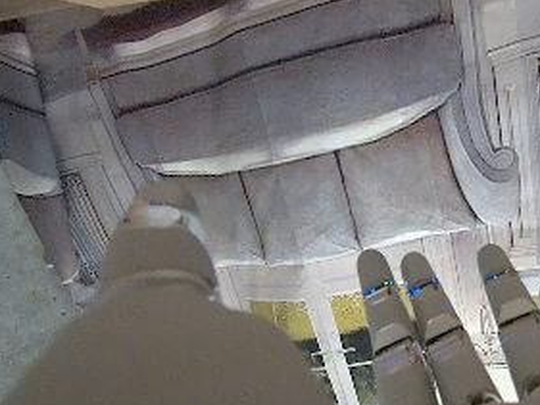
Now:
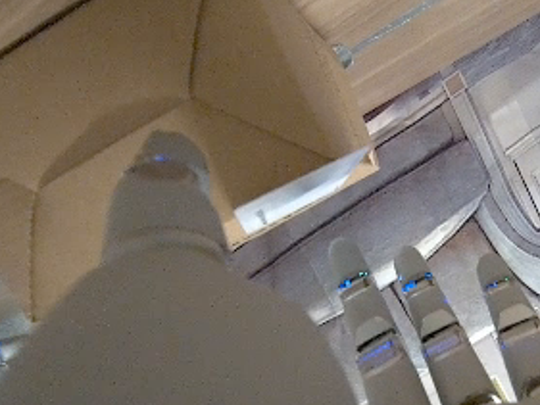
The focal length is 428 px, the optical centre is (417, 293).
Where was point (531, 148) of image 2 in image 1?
[513, 60]
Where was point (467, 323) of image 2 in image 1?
[400, 219]
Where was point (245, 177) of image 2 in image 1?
out of view
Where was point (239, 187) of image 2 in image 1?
out of view
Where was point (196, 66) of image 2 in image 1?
out of view
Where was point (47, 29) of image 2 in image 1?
out of view
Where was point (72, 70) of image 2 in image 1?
out of view
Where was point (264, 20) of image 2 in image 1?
out of view
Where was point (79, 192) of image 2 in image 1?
out of view
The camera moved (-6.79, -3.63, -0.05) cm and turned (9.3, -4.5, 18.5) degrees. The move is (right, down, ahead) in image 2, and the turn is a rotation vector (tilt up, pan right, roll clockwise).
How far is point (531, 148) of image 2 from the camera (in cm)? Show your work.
Same point in image 1: (513, 60)
Lens distortion: small, but non-square pixels can throw off triangulation
Depth ≈ 59.1 cm
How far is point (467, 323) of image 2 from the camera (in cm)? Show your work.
Same point in image 1: (400, 219)
Lens distortion: small, but non-square pixels can throw off triangulation
Depth ≈ 67.5 cm
